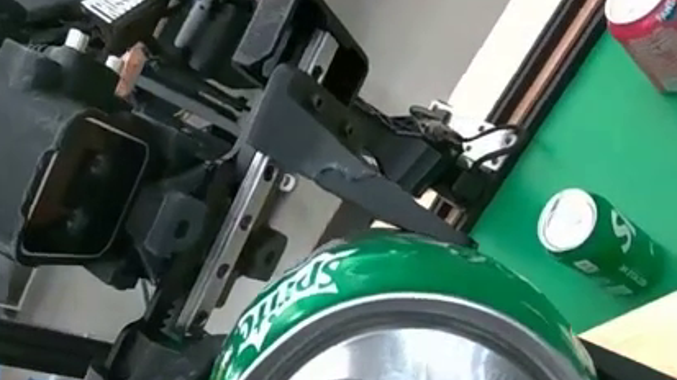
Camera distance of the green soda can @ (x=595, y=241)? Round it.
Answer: Estimated at 43 cm.
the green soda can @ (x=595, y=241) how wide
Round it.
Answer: roughly 6 cm
